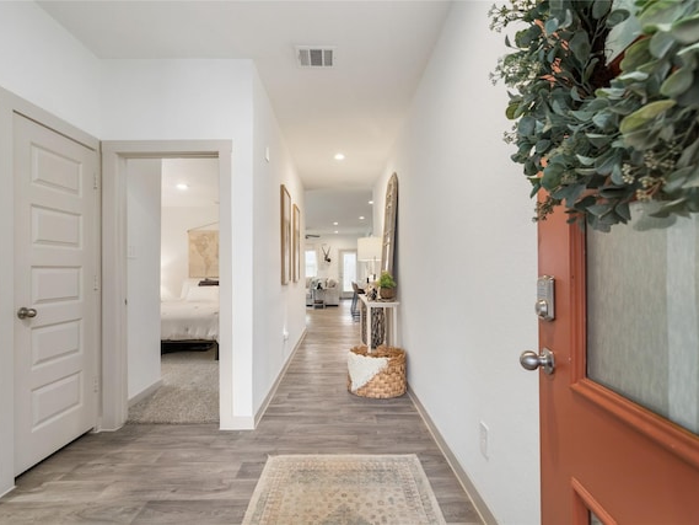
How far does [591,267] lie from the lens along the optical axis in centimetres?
74

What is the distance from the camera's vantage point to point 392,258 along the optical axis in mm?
3778

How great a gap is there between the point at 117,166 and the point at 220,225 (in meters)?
0.87

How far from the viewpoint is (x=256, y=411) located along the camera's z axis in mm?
2414

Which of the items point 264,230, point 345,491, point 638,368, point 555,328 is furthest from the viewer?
point 264,230

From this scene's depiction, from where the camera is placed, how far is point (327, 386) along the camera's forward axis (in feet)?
10.5

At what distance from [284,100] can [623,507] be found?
3.22 metres

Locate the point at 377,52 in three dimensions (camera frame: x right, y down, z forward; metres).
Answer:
(0.19, -1.47, 2.36)

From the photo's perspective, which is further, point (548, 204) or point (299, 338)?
point (299, 338)

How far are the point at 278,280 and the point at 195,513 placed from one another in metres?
2.17

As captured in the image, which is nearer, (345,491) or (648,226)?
(648,226)

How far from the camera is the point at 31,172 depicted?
1.85 metres

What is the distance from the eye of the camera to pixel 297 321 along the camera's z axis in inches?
198

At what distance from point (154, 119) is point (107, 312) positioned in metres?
1.44

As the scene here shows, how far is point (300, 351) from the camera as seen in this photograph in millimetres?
4685

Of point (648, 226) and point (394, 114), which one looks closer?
point (648, 226)

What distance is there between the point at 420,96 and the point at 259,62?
1.25 metres

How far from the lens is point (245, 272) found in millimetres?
2384

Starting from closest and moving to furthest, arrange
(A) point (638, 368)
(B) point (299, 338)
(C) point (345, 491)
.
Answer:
(A) point (638, 368)
(C) point (345, 491)
(B) point (299, 338)

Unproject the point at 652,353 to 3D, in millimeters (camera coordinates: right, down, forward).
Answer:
(523, 157, 602)

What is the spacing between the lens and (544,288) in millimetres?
879

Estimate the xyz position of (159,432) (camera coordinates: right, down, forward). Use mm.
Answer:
(-1326, 1175, 2289)

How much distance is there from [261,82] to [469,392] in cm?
265
